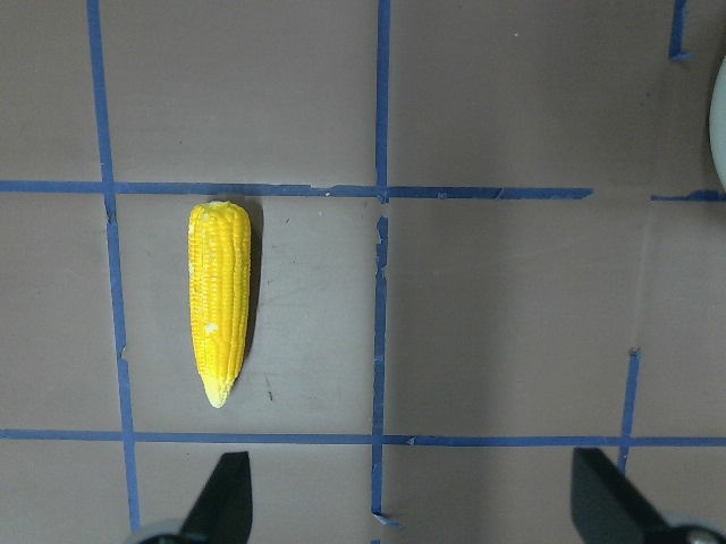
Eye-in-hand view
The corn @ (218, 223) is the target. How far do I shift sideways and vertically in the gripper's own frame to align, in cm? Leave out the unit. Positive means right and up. [-13.3, 6.8]
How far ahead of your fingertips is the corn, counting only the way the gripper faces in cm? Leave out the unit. 26.9
